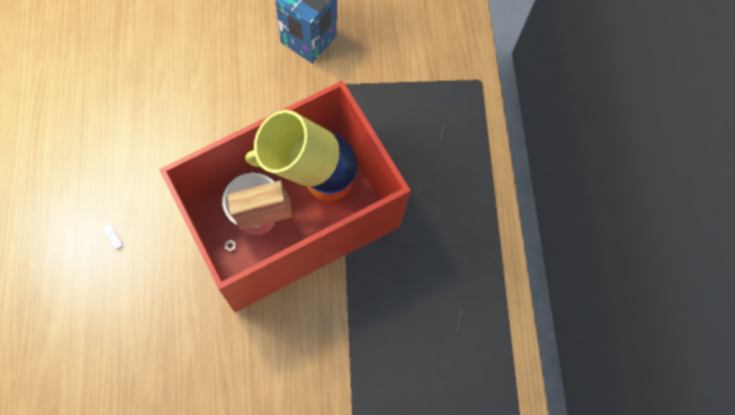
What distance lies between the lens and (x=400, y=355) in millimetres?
1122

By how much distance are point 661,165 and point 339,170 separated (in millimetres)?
642

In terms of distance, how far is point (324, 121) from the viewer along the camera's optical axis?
1.161 m

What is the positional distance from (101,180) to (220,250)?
24.1 centimetres

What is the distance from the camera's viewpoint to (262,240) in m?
1.168

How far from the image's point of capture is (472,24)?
4.332 feet

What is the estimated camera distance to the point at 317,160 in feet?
3.310

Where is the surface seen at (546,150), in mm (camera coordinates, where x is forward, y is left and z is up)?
(2055, -496, 160)

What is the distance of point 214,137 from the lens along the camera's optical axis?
1.227 meters

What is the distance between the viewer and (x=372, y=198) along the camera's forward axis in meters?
1.200

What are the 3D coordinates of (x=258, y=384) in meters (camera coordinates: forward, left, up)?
(1.097, 0.166, -0.271)

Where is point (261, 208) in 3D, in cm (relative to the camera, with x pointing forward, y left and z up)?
(104.3, 15.4, -0.2)

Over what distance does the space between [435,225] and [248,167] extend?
318mm

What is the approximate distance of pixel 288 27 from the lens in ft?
4.007

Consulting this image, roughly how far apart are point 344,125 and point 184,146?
27.9cm

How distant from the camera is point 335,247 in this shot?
1.091 m

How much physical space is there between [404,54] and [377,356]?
534 mm
